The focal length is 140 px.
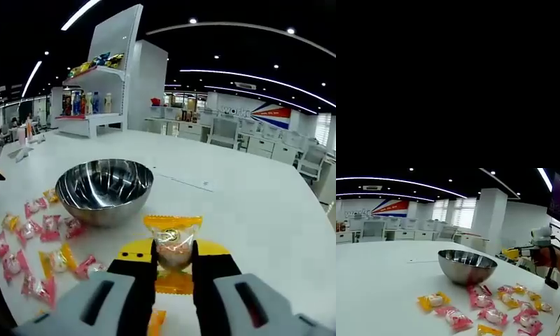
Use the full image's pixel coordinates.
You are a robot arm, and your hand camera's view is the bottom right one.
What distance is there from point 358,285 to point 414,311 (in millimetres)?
206

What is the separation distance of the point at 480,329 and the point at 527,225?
205.02 inches

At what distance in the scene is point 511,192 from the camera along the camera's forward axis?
4.22 meters

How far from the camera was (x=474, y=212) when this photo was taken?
5460 millimetres

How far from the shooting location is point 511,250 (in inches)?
17.56

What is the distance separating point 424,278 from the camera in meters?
0.45

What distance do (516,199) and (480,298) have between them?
5549mm

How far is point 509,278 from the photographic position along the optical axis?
592 mm

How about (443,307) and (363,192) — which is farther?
(363,192)

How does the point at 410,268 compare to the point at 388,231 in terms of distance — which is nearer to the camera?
the point at 410,268

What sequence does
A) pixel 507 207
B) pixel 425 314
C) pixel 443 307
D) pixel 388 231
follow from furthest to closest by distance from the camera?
pixel 507 207
pixel 388 231
pixel 443 307
pixel 425 314

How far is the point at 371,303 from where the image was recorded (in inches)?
10.31

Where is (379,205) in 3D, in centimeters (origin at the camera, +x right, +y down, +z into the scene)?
(-378.5, -279.1, 669.8)

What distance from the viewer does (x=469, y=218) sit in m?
5.63

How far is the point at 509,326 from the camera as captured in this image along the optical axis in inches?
9.79

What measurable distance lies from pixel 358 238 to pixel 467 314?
239.3cm

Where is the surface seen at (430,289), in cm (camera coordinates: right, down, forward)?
(-5.2, 10.4, 37.9)
